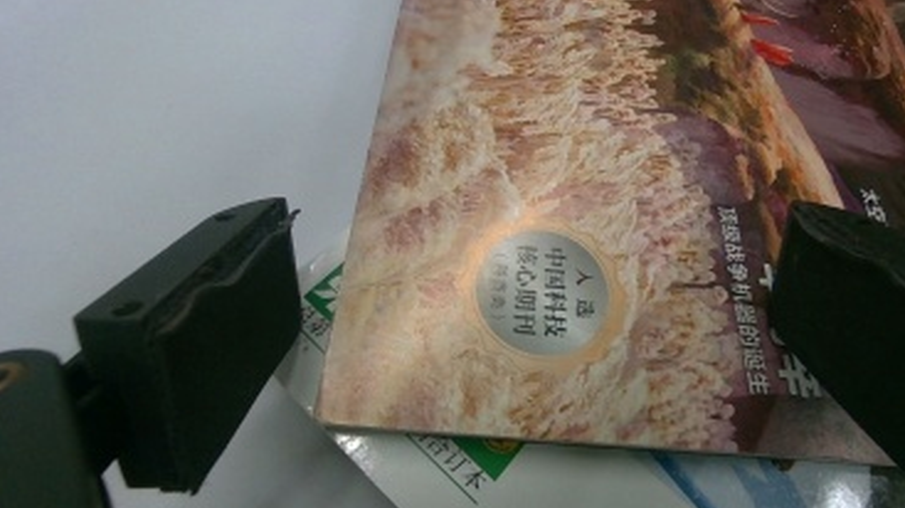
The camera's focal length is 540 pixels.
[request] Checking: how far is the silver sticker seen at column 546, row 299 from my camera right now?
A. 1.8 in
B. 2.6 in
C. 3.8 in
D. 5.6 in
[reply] C
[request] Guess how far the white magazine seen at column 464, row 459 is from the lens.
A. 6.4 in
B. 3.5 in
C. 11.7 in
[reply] B
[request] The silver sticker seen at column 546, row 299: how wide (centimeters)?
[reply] 2.4 cm
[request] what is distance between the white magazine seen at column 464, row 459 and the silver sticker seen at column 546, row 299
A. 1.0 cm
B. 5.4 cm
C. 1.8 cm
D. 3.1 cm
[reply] D
